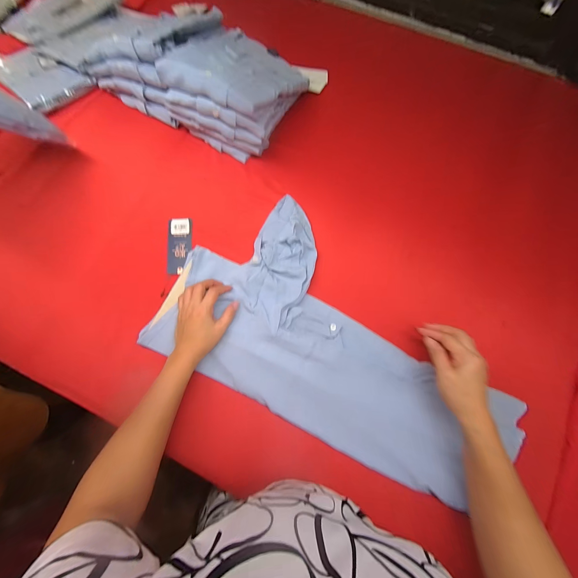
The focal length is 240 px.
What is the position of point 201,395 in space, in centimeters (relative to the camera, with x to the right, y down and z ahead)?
(-14.1, 17.1, 39.1)

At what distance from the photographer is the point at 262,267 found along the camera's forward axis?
452 mm

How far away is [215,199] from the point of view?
1.724ft

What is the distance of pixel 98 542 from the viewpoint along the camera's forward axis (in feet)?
0.660

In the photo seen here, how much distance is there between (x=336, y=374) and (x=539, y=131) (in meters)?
0.761

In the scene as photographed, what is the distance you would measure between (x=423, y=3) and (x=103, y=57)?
103.7 centimetres

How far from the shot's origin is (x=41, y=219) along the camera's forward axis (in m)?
0.509

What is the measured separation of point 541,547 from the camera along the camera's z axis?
269 millimetres

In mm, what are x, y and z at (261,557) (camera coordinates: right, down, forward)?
(-22, 211, 192)

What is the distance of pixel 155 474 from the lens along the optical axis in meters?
0.316

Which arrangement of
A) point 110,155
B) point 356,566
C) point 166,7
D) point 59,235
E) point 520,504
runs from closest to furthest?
1. point 356,566
2. point 520,504
3. point 59,235
4. point 110,155
5. point 166,7

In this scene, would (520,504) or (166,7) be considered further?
(166,7)

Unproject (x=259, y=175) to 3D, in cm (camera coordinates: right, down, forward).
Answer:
(-6.7, -25.7, 54.8)

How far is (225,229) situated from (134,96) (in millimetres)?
380

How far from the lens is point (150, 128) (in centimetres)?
56.8

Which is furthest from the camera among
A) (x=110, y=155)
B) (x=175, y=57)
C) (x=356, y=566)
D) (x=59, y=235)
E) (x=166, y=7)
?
(x=166, y=7)

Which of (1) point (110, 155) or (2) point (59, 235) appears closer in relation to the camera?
(2) point (59, 235)

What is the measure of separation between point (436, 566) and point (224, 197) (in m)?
0.613

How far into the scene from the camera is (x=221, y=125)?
48.6 centimetres

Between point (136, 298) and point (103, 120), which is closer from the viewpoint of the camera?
point (136, 298)

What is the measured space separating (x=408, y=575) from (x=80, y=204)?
76.6cm

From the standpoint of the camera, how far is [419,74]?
2.578ft

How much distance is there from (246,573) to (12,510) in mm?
1453
